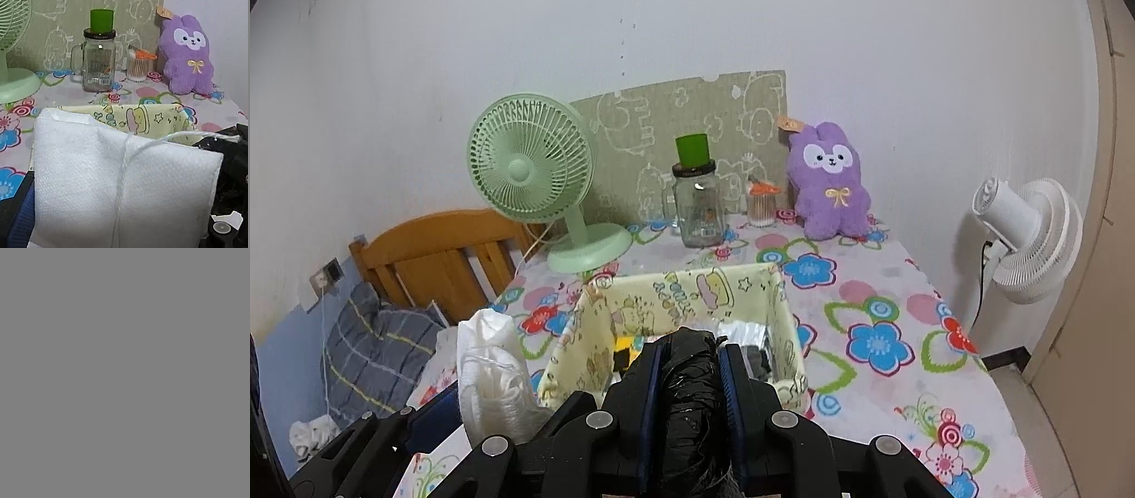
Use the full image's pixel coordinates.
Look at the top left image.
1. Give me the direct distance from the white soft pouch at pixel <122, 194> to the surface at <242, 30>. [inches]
Straight line: 30.7 in.
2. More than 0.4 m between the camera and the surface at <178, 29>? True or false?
true
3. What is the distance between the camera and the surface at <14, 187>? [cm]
Estimated at 31.6 cm.
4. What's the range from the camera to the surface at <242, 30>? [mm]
Approximately 685 mm.
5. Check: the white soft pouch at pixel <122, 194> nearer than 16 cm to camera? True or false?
true
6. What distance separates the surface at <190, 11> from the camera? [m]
Roughly 0.633 m from the viewpoint.
